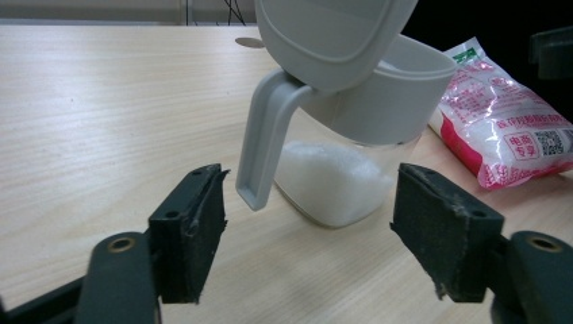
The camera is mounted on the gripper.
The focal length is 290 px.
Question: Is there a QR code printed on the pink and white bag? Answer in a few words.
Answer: Yes, there is

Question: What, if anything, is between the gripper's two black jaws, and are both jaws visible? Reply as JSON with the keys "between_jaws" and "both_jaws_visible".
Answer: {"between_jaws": "a container with a handle and white contents", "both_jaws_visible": true}

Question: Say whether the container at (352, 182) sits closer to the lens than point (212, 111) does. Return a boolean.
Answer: true

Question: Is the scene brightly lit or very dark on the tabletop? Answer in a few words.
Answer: Brightly lit

